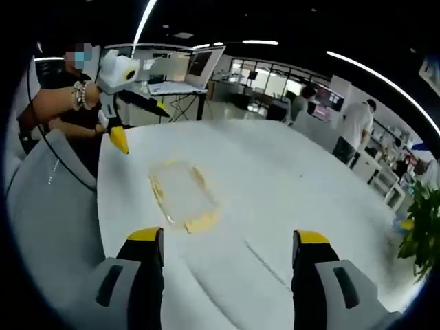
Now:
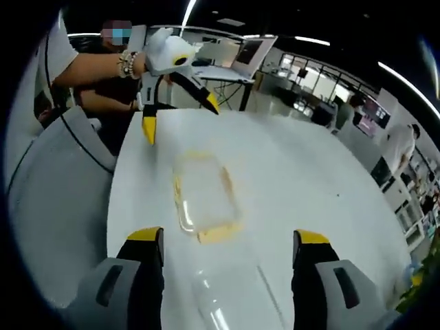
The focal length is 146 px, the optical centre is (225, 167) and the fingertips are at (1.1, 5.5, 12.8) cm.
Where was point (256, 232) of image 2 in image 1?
[236, 217]
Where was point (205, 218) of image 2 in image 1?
[189, 213]
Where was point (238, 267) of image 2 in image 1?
[228, 248]
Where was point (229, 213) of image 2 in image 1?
[208, 205]
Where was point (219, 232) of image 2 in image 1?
[203, 222]
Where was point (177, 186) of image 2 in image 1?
[158, 189]
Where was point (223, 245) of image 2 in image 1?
[209, 231]
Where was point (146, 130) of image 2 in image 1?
[116, 140]
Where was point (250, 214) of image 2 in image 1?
[227, 203]
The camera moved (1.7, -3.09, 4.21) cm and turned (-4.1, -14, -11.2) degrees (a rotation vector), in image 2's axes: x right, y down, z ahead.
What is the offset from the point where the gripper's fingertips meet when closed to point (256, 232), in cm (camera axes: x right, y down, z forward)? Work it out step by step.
In image 1: (236, 217)
Lens distortion: too large to triangulate
Depth by eye ≈ 23.7 cm
Right of the camera ≈ 5.5 cm
Down from the camera ≈ 11.6 cm
From the fingertips = (right, down, depth) − fingertips = (5.5, 11.6, 23.7) − (1.1, 5.5, 12.8) = (4.4, 6.1, 10.9) cm
Would the fingertips close on that exact spot? no
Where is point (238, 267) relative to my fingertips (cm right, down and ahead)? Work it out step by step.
In image 1: (228, 248)
Lens distortion: too large to triangulate
Depth by eye ≈ 18.6 cm
Right of the camera ≈ 2.0 cm
Down from the camera ≈ 15.5 cm
From the fingertips = (right, down, depth) − fingertips = (2.0, 15.5, 18.6) − (1.1, 5.5, 12.8) = (0.9, 10.0, 5.8) cm
Would the fingertips close on that exact spot? no
